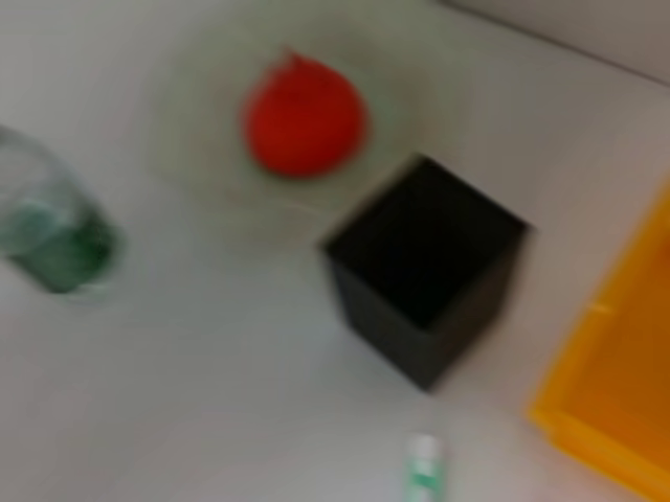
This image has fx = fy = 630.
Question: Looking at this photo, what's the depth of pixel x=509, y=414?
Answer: 36.0 centimetres

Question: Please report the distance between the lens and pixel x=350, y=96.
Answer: 44.4 centimetres

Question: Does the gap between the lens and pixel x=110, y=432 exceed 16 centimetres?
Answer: yes

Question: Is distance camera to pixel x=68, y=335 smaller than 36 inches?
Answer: yes

